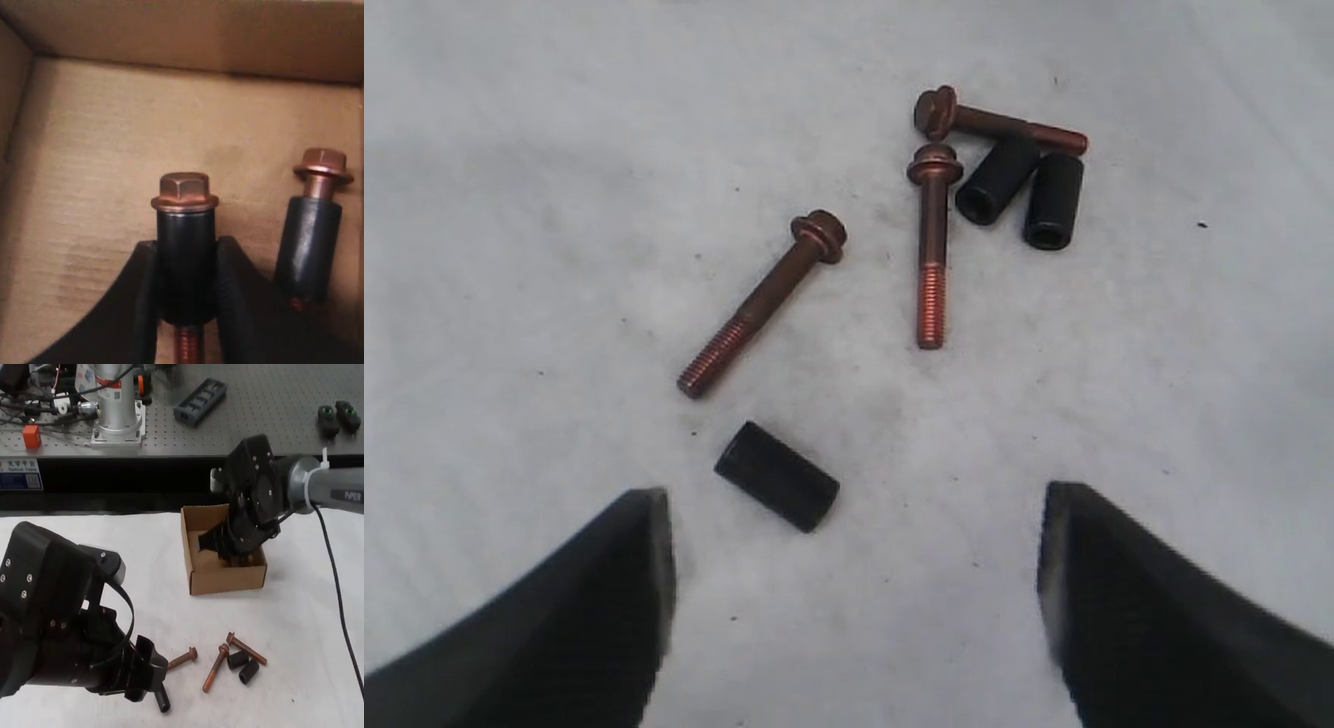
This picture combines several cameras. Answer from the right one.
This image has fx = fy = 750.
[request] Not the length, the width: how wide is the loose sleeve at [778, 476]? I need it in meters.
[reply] About 0.017 m.
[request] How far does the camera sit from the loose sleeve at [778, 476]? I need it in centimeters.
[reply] About 21.0 cm.
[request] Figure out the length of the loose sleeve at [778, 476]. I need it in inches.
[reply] About 1.3 in.
